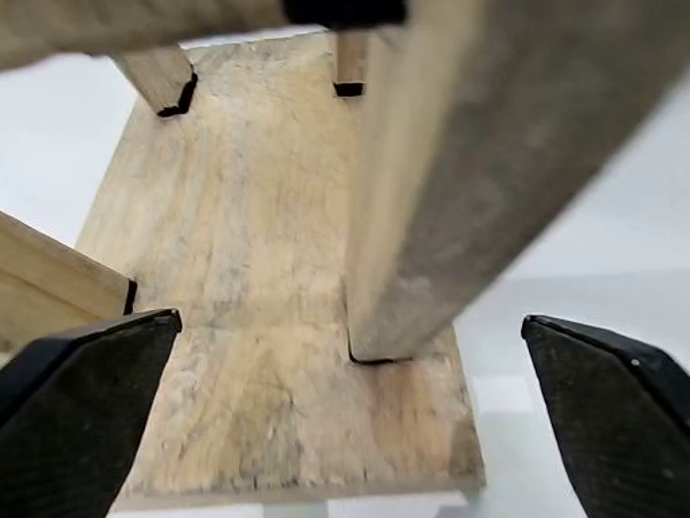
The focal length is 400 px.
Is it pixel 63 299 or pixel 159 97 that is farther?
pixel 159 97

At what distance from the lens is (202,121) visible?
0.725ft

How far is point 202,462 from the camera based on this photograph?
114 mm

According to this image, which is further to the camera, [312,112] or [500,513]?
[312,112]

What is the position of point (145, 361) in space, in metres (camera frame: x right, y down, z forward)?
(-0.042, 0.022, 0.086)

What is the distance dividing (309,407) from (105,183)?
0.509 ft

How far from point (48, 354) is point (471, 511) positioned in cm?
10.9

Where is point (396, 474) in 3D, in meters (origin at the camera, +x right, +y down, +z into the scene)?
(0.014, 0.060, 0.106)

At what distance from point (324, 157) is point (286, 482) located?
0.447 feet

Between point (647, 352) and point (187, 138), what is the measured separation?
21.0 cm

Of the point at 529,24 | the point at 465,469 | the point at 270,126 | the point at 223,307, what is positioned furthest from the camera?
the point at 270,126

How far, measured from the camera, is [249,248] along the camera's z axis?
16.1cm

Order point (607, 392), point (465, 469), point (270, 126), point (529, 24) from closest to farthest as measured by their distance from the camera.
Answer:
point (529, 24)
point (607, 392)
point (465, 469)
point (270, 126)

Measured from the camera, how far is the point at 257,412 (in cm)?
11.9

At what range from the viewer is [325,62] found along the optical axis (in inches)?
9.43

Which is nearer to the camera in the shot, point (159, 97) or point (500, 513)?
point (500, 513)

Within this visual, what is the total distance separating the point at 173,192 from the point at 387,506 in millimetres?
156

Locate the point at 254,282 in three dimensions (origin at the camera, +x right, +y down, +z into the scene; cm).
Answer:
(-3.3, 0.9, 15.0)

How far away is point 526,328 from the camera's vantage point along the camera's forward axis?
0.301 ft

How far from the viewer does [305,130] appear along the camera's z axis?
205 mm

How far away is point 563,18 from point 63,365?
0.08 m

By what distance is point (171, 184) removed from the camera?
19.3 centimetres

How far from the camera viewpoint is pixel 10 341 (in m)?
0.12
